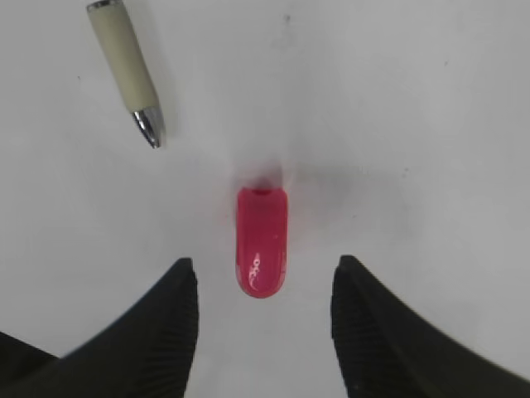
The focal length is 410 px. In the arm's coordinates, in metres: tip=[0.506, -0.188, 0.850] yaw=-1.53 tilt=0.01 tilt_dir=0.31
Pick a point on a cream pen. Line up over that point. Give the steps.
Cream pen: at (126, 66)
Spot straight below the gripper: (261, 214)
Offset right in the picture ≈ -0.050 m
Offset up in the picture ≈ 0.050 m
Picture right, in the arm's axes = (cos(yaw), sin(yaw)) = (cos(-1.53), sin(-1.53)) = (0.041, -0.999)
Picture up, in the arm's axes = (-sin(yaw), cos(yaw)) = (0.999, 0.041)
Move = offset right × picture right + offset up × picture up = -0.050 × (0.041, -0.999) + 0.050 × (0.999, 0.041) = (0.048, 0.052) m
Goal = tip + move = (0.506, -0.188) + (0.048, 0.052) = (0.554, -0.136) m
Distance to move = √(0.048² + 0.052²) = 0.071 m
Lined up to begin with (within 0.02 m)? 0.071 ≥ 0.02, so no
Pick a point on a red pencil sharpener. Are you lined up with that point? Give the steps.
Red pencil sharpener: at (262, 240)
Spot straight below the gripper: (261, 214)
Offset right in the picture ≈ 0.001 m
Offset up in the picture ≈ -0.007 m
Picture right, in the arm's axes = (cos(yaw), sin(yaw)) = (cos(-1.53), sin(-1.53)) = (0.041, -0.999)
Picture up, in the arm's axes = (-sin(yaw), cos(yaw)) = (0.999, 0.041)
Move = offset right × picture right + offset up × picture up = 0.001 × (0.041, -0.999) + (-0.007) × (0.999, 0.041) = (-0.007, -0.001) m
Goal = tip + move = (0.506, -0.188) + (-0.007, -0.001) = (0.499, -0.189) m
Distance to move = √((-0.007)² + (-0.001)²) = 0.007 m
Lined up (within 0.02 m)? 0.007 < 0.02, so yes
